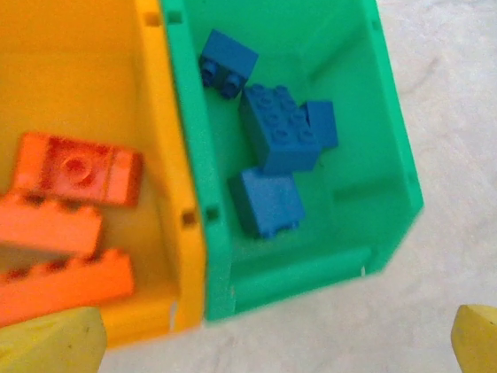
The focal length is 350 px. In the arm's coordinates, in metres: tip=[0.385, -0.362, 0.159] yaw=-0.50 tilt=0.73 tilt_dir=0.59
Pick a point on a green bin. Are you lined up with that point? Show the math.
Green bin: pixel (387, 147)
Going straight down, the gripper lands at: (213, 295)
Error right in the image ≈ 0.093 m
Error up in the image ≈ 0.078 m
Image right, in the arm's axes = (cos(yaw), sin(yaw)) = (cos(-0.50), sin(-0.50)) = (0.878, -0.479)
Image up, in the arm's axes = (-sin(yaw), cos(yaw)) = (0.479, 0.878)
Move = error right · image right + error up · image up = 0.093 · (0.878, -0.479) + 0.078 · (0.479, 0.878) = (0.119, 0.024) m
Target = tip + move = (0.385, -0.362) + (0.119, 0.024) = (0.504, -0.338) m
Length of the move = √(0.119² + 0.024²) = 0.121 m
Lined up (within 0.02 m)? 0.121 ≥ 0.02, so no
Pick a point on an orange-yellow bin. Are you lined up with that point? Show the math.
Orange-yellow bin: pixel (160, 112)
Going straight down, the gripper lands at: (213, 295)
Error right in the image ≈ -0.030 m
Error up in the image ≈ 0.077 m
Image right, in the arm's axes = (cos(yaw), sin(yaw)) = (cos(-0.50), sin(-0.50)) = (0.878, -0.479)
Image up, in the arm's axes = (-sin(yaw), cos(yaw)) = (0.479, 0.878)
Move = error right · image right + error up · image up = -0.030 · (0.878, -0.479) + 0.077 · (0.479, 0.878) = (0.011, 0.082) m
Target = tip + move = (0.385, -0.362) + (0.011, 0.082) = (0.396, -0.280) m
Length of the move = √(0.011² + 0.082²) = 0.083 m
Lined up (within 0.02 m)? 0.083 ≥ 0.02, so no
